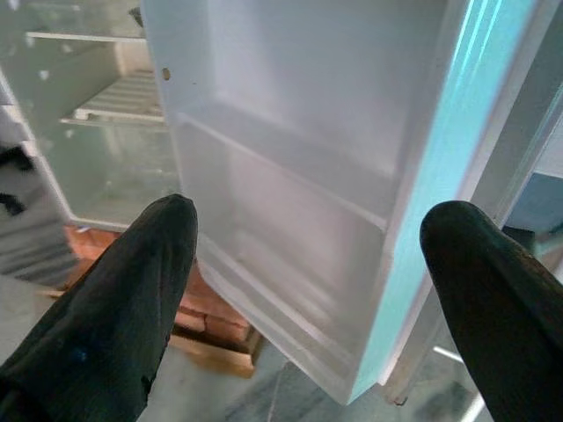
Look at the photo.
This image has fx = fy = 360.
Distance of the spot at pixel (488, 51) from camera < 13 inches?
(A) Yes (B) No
(A)
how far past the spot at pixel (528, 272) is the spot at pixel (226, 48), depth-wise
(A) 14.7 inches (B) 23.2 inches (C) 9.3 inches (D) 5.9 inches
(A)
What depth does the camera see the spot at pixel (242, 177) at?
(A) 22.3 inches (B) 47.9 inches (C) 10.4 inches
(A)
